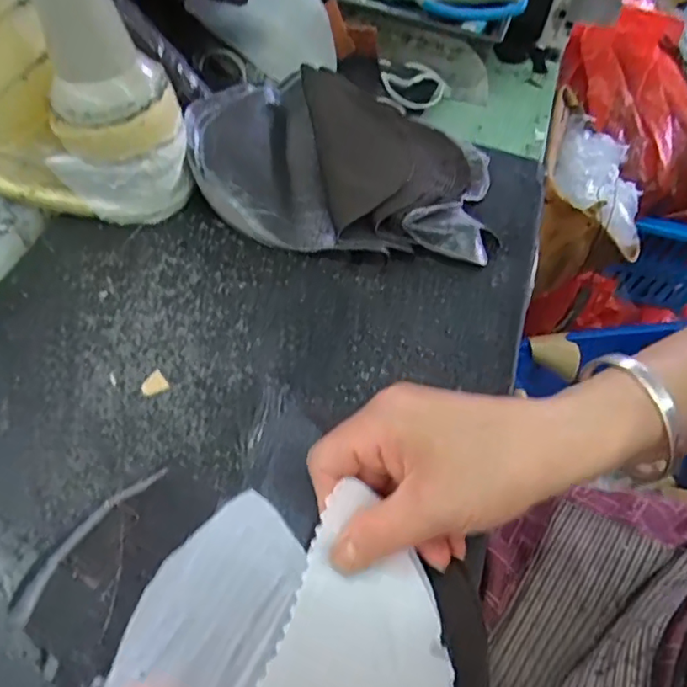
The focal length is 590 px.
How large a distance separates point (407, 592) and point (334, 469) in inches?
2.41

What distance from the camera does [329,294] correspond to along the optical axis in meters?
0.36

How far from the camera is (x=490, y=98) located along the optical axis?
0.55 meters

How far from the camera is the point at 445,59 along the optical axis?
0.53 meters

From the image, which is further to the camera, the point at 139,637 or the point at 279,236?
the point at 279,236

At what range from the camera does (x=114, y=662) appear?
225 millimetres

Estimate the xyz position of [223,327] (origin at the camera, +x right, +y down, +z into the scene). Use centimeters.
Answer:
(-6.9, -0.9, 34.2)

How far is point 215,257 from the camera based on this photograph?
1.224ft

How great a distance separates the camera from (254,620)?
0.779 ft

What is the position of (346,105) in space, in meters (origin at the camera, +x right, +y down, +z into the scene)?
(0.002, -0.173, 0.429)

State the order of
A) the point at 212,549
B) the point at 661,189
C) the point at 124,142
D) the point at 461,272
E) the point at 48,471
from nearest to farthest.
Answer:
the point at 212,549 → the point at 48,471 → the point at 124,142 → the point at 461,272 → the point at 661,189

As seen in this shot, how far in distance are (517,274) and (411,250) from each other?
0.07 meters

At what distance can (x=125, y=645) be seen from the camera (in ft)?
0.75

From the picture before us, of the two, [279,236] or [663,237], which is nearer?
[279,236]

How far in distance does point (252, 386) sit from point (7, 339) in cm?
13.7

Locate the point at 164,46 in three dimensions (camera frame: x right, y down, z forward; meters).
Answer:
(-0.128, -0.212, 0.422)

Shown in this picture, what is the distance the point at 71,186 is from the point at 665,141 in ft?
2.10

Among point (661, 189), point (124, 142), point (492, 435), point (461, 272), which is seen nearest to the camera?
point (492, 435)

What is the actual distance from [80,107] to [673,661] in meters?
0.42

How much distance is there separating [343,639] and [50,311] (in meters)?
0.24

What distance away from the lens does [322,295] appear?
36.1 centimetres

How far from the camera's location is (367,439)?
0.772 ft
